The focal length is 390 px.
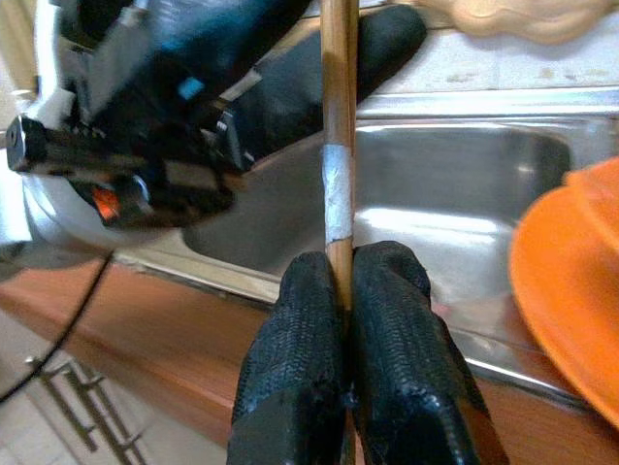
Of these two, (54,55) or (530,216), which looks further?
(530,216)

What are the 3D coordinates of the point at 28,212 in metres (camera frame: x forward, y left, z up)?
(0.167, 0.121, 0.009)

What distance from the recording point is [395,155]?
1.861 feet

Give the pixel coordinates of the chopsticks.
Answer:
(338, 146)

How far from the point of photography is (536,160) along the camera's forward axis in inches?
17.34

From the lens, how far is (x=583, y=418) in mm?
151

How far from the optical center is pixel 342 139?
0.094 metres

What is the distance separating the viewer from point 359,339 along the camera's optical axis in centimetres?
7.0

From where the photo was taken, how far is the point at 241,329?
0.739 feet

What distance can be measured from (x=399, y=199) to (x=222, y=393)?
1.493 ft

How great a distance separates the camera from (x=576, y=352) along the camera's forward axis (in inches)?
6.26

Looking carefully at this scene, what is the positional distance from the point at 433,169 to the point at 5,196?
488 millimetres

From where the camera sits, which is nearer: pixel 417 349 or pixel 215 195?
pixel 417 349

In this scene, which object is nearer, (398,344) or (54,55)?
(398,344)

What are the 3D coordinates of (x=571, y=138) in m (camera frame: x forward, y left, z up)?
(0.407, -0.276, 0.099)

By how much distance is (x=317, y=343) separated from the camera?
63 millimetres

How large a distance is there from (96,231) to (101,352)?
0.378 feet

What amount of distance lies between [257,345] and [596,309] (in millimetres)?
187
